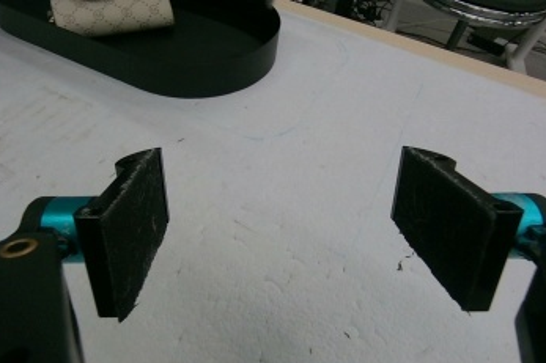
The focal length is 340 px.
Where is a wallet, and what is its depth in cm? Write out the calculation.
Pixel: (112, 16)
Opposite edges: (51, 18), (173, 18)
Apparent size = 173 - 51 = 122 px
Physical size ≈ 10.4 cm
Depth = focal length × physical size / apparent size = 340 × 10.4 / 122 = 29.0 cm
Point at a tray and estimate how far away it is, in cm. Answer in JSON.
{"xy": [219, 63], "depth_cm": 25.0}
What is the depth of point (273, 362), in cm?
15.2
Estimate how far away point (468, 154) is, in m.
0.25
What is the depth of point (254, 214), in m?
0.20
